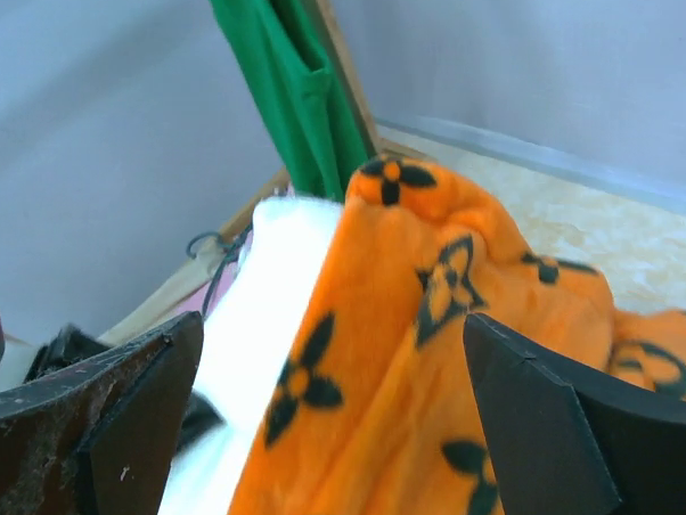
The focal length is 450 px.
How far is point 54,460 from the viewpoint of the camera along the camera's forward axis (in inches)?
2.79

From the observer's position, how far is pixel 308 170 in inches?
20.91

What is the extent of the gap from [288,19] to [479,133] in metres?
0.41

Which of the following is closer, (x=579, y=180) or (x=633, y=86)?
(x=633, y=86)

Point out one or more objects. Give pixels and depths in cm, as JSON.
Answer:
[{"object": "orange pillowcase", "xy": [414, 372], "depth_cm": 21.9}]

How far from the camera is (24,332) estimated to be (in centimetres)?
64.4

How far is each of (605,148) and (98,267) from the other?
730 mm

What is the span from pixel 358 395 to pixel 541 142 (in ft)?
1.83

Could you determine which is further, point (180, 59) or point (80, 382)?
point (180, 59)

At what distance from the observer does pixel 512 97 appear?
61.6cm

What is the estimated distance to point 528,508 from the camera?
0.326 ft

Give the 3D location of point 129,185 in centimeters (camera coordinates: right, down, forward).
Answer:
(-31.1, -10.5, 64.8)

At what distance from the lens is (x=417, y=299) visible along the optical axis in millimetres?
236

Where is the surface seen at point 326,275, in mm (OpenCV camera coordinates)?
(-8, 9, 230)

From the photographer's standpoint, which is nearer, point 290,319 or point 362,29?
point 290,319

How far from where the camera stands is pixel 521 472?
0.337ft

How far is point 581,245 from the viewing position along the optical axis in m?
0.54

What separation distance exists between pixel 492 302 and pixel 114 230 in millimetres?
590
